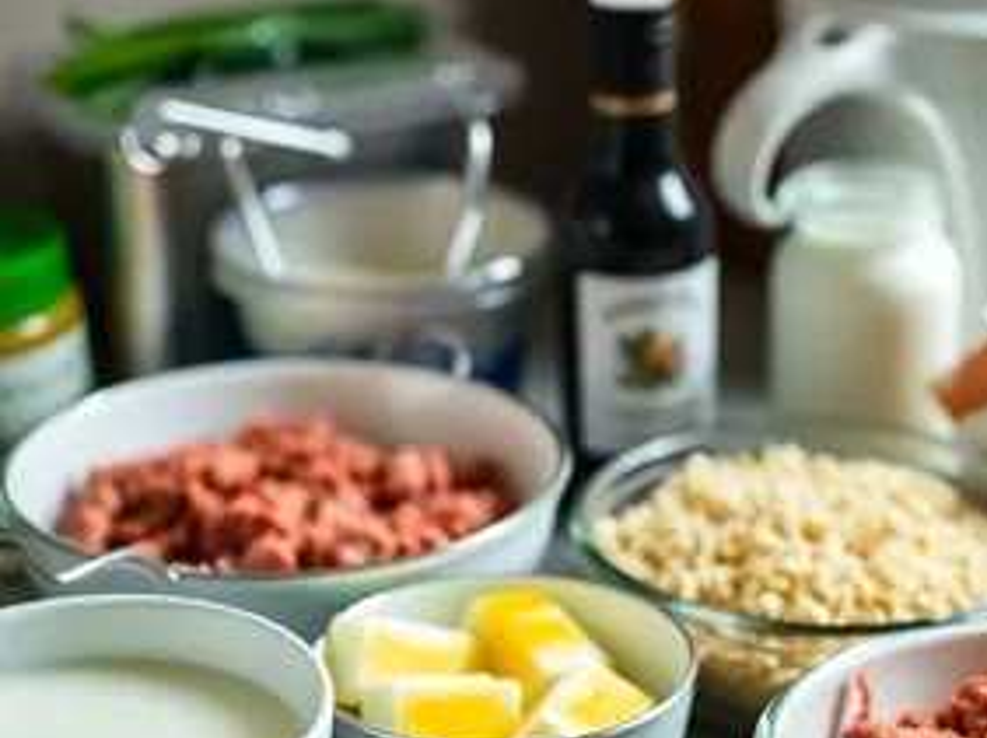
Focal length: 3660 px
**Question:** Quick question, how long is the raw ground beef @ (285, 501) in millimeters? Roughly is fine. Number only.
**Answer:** 146

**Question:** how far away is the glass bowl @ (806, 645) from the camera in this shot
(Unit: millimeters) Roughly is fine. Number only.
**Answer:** 1149

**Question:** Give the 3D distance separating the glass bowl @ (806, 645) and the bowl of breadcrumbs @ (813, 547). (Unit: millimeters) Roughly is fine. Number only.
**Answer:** 46

